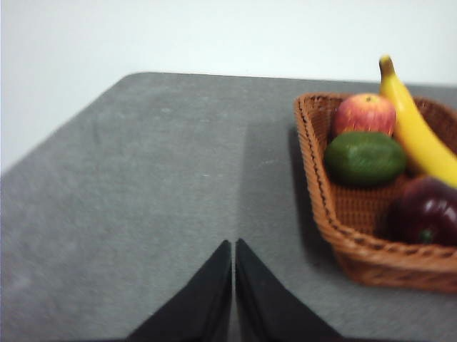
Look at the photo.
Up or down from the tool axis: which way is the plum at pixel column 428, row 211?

down

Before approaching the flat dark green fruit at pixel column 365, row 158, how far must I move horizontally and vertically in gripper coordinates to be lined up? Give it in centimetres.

right by 12.7 / down by 2.8

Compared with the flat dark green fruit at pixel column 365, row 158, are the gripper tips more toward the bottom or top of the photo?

Bottom.

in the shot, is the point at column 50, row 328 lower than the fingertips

Yes.

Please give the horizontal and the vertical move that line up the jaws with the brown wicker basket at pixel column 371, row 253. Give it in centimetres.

right by 8.4 / down by 4.7

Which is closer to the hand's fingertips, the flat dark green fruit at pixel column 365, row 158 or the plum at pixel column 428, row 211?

plum

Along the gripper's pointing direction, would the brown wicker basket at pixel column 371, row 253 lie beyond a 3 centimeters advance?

Yes.

